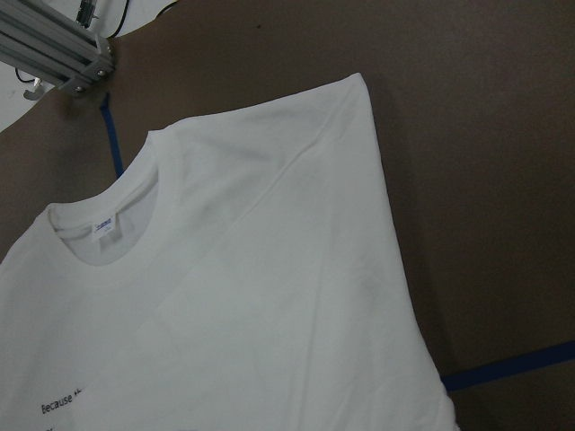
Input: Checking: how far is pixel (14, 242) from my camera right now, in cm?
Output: roughly 47.2 cm
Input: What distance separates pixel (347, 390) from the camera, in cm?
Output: roughly 29.0 cm
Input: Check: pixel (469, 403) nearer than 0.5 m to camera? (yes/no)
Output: yes
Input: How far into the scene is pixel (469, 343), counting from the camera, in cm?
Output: roughly 26.8 cm
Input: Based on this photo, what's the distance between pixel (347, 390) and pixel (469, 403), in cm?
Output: roughly 7.9 cm
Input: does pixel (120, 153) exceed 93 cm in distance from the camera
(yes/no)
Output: no
